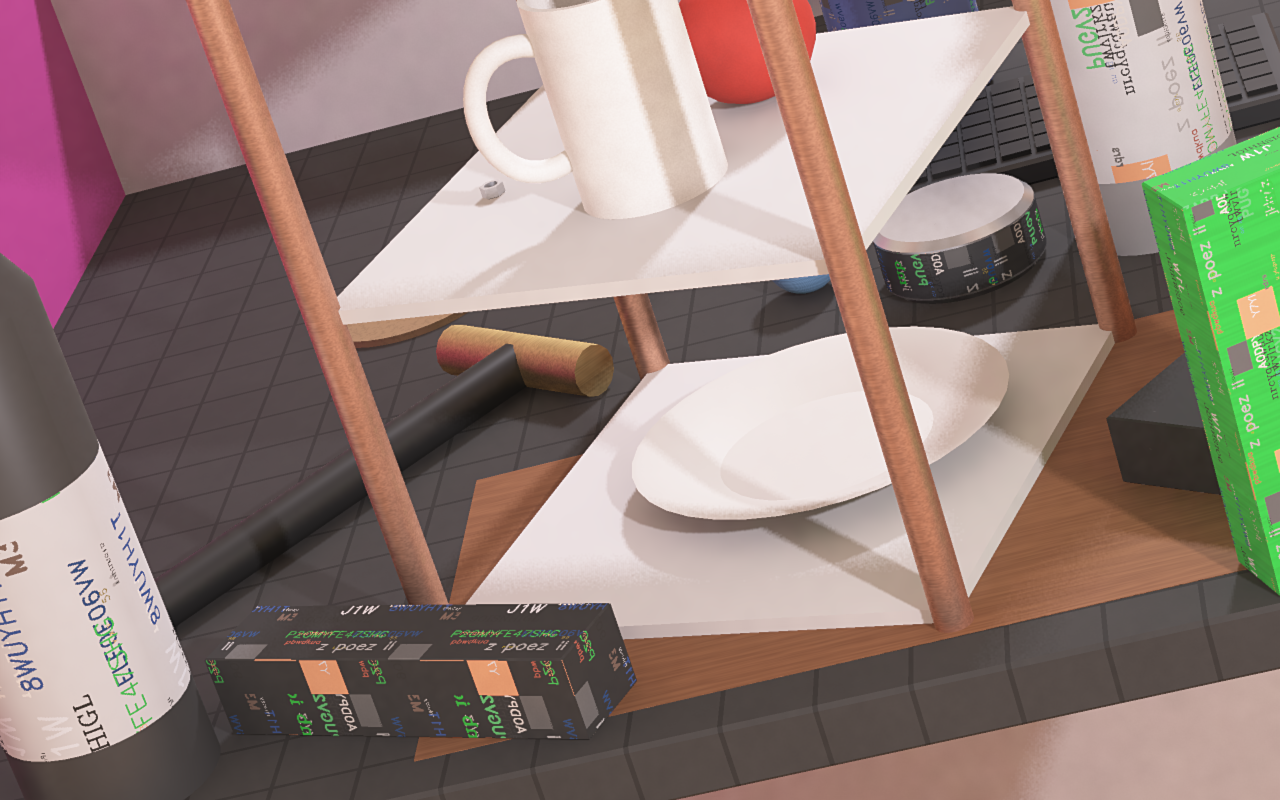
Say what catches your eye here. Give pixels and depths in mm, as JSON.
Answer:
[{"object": "box", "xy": [423, 670], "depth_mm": 1492}, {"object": "mug", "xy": [609, 104], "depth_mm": 1485}]

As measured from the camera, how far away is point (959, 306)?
175.4 cm

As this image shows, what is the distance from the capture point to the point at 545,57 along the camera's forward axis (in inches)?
58.65

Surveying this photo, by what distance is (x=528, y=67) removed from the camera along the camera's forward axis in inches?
88.57

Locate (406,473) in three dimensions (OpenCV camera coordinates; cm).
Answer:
(-11.8, 3.7, 177.1)

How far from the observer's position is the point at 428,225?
61.97 inches

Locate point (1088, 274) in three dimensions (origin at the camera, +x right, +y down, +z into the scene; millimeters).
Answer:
(211, -59, 1651)

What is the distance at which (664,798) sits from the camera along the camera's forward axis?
1462mm

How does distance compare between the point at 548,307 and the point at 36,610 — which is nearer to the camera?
the point at 36,610

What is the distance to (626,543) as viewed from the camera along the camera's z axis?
1609 millimetres

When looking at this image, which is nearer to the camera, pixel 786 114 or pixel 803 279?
pixel 786 114

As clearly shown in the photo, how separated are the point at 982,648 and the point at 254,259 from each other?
2.625ft

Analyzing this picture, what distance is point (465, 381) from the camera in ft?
5.877

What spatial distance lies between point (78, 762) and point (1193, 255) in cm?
52.5

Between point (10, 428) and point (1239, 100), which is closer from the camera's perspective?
point (10, 428)

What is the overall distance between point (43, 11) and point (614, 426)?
0.677 metres

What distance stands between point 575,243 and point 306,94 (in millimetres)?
802

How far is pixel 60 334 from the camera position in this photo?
210.6cm
